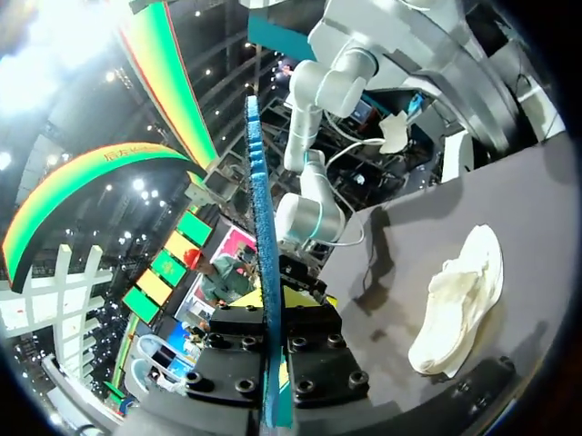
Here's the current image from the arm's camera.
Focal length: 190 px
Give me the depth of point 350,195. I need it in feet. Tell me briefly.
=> Looking through the camera, point 350,195 is about 8.9 ft away.
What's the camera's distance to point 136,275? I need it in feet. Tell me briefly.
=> The image puts point 136,275 at a depth of 17.8 ft.
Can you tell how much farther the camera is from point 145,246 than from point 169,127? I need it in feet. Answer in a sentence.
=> Subtracting the depth of point 169,127 from that of point 145,246 gives 4.7 ft.
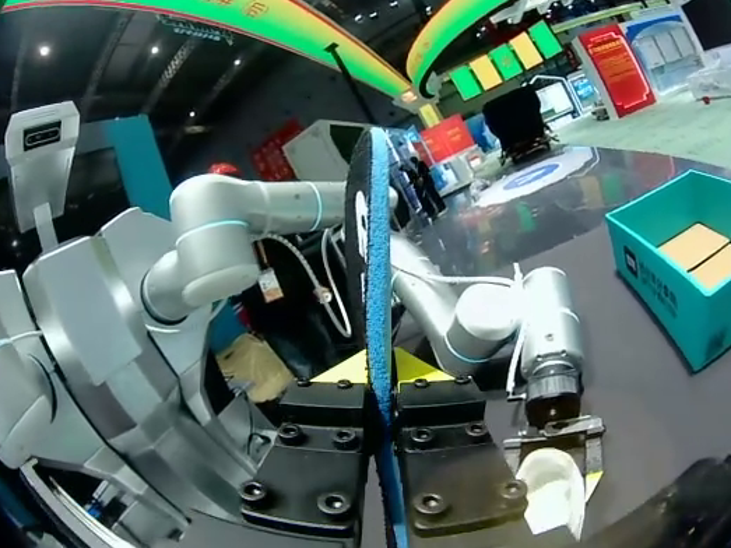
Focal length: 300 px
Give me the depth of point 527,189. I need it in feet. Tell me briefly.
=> Looking through the camera, point 527,189 is about 13.8 ft away.
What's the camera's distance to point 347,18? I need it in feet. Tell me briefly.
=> The image puts point 347,18 at a depth of 17.4 ft.
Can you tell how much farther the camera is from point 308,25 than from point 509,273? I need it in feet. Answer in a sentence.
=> Subtracting the depth of point 509,273 from that of point 308,25 gives 12.7 ft.
